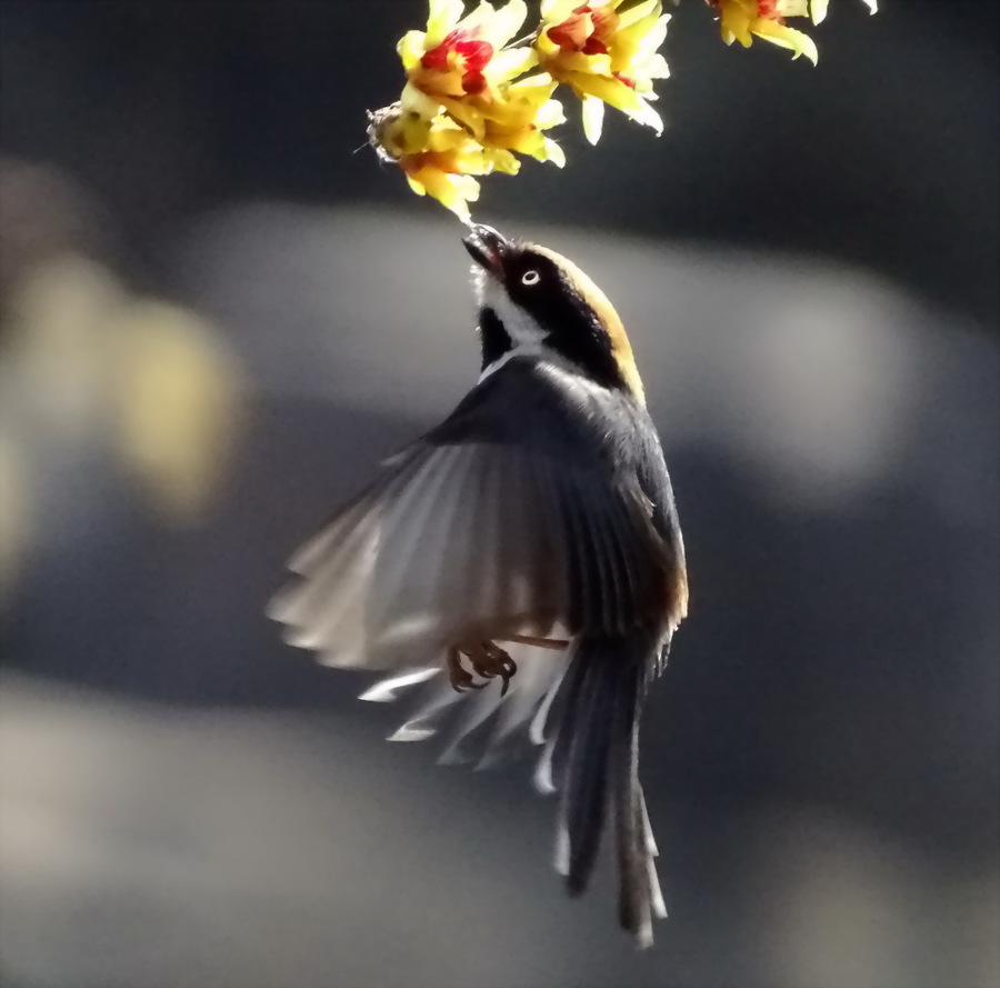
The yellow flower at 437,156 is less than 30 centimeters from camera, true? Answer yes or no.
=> yes
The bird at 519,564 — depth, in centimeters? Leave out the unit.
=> 22.2
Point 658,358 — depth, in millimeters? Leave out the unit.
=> 280
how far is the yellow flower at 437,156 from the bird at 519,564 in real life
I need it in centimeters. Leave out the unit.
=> 5.9
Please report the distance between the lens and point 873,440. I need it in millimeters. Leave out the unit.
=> 296
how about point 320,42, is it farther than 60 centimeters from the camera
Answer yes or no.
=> no
